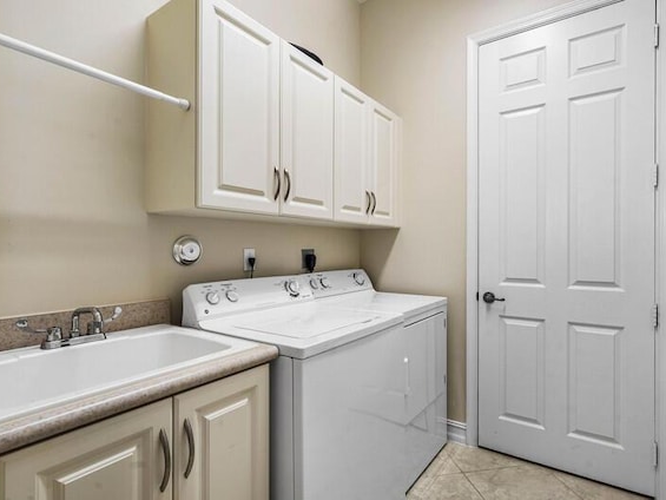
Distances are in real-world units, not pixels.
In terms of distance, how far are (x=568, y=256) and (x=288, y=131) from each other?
1.59 meters

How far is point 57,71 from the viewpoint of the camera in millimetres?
1332

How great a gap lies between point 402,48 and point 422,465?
101 inches

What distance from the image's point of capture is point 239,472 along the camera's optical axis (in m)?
1.13

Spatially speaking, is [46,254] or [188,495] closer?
[188,495]

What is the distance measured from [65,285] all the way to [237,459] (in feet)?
2.72

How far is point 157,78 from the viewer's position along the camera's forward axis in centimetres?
152

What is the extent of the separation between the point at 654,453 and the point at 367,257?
6.16 ft

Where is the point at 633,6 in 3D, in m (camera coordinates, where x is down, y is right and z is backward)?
(-1.20, 1.48, -1.84)

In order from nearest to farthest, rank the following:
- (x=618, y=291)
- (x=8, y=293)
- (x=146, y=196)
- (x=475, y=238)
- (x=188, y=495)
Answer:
(x=188, y=495)
(x=8, y=293)
(x=146, y=196)
(x=618, y=291)
(x=475, y=238)

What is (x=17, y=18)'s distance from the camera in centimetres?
125

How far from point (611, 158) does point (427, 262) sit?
3.71 feet

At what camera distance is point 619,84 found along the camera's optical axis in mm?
1868

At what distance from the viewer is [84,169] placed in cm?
140

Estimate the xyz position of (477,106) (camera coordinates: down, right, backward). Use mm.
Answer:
(-864, 877, -2289)

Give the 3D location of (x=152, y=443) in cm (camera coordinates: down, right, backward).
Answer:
(47, -43, -94)

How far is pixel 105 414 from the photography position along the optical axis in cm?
84

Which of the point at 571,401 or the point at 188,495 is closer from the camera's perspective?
the point at 188,495

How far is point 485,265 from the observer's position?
227 cm

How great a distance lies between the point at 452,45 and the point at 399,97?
0.45 metres

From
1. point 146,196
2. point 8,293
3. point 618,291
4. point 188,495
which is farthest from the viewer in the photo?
point 618,291

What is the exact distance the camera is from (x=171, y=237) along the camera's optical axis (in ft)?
5.44

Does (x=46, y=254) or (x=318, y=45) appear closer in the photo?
(x=46, y=254)
